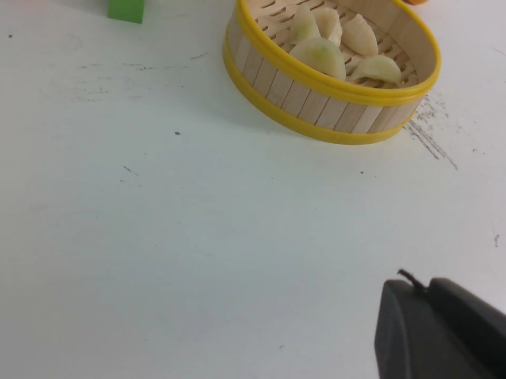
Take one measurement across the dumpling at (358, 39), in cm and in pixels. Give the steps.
True size ≈ 3.1 cm
Edges: (349, 47), (371, 30)
Size in pixels = √((371 - 349)² + (47 - 30)²) = 28 px
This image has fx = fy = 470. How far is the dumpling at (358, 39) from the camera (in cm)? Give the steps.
Distance = focal length × true size / size in pixels = 470 × 3.1 / 28 = 52.0 cm
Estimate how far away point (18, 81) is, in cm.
39.9
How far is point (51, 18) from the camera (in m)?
0.460
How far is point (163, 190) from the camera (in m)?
0.369
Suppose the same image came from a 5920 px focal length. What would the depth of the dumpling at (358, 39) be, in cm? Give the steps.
Distance = focal length × true size / size in pixels = 5920 × 3.1 / 28 = 655.4 cm
